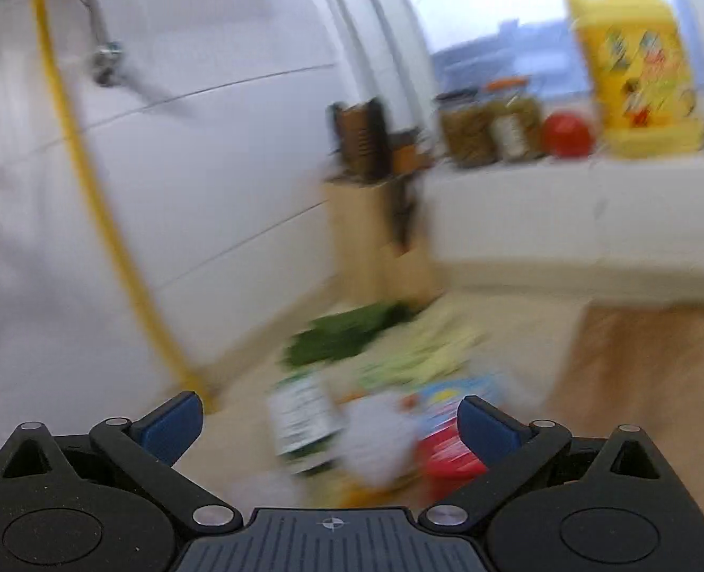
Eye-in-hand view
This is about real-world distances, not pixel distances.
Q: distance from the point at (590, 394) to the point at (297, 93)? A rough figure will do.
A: About 0.63 m apart.
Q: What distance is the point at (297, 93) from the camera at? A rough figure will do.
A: It's roughly 0.63 m from the lens.
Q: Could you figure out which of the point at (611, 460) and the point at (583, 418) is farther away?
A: I think the point at (583, 418).
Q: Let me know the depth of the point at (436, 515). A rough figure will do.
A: It's about 0.05 m away.
